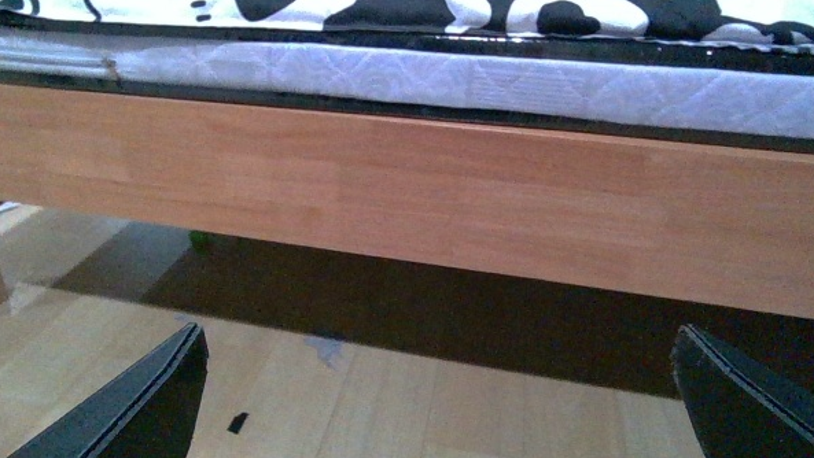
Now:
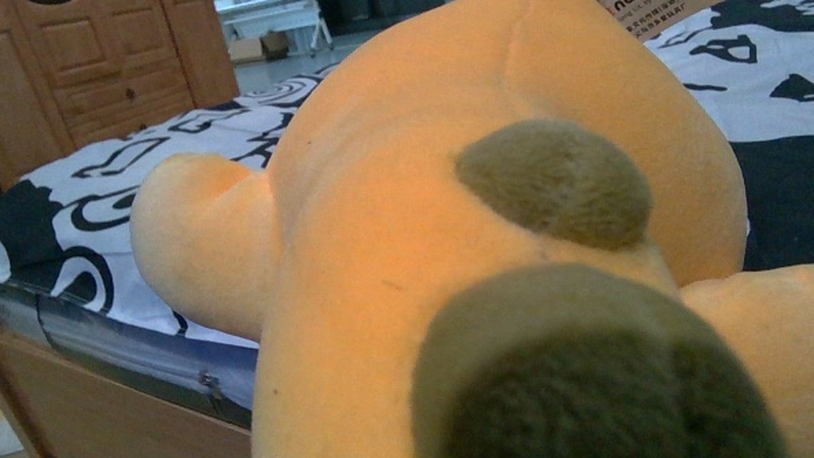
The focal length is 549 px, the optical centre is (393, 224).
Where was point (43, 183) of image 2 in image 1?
out of view
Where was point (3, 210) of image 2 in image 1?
out of view
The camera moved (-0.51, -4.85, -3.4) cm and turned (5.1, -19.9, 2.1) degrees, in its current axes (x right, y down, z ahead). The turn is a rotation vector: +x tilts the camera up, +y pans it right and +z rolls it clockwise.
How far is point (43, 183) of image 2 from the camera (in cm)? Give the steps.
Match in image 1: out of view, so can't triangulate
Depth ~ 52.3 cm
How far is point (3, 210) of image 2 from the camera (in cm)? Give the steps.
Match in image 1: out of view, so can't triangulate
Depth ~ 49.2 cm
